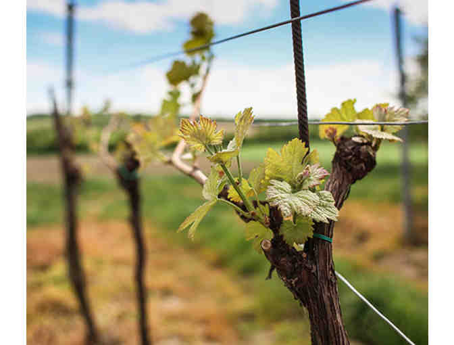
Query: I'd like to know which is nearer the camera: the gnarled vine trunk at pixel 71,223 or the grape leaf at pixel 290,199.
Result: The closer one is the grape leaf.
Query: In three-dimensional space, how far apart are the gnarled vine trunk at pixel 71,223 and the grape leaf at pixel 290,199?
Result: Just about 99.5 cm.
